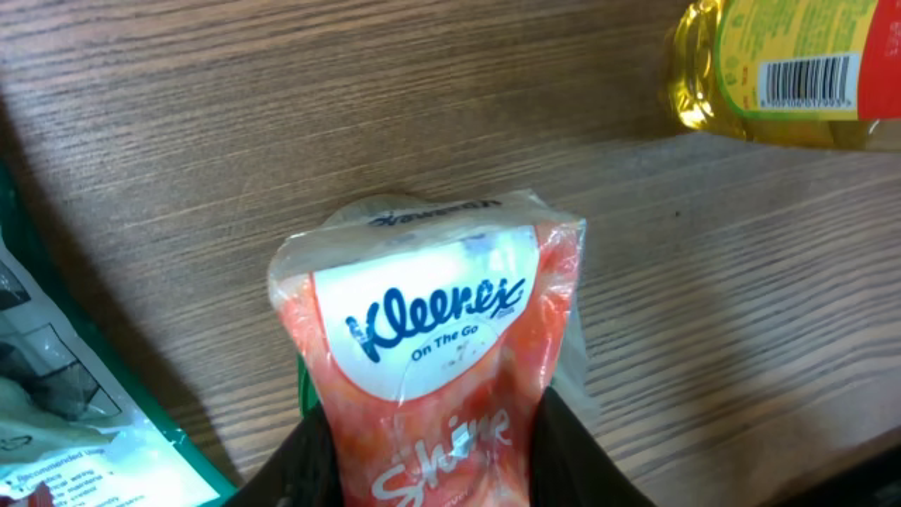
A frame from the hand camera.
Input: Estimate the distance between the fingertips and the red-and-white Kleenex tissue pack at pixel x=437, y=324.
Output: 3.3cm
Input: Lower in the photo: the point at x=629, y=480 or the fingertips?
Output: the point at x=629, y=480
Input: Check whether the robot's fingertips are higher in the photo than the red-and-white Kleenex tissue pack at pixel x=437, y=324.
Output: no
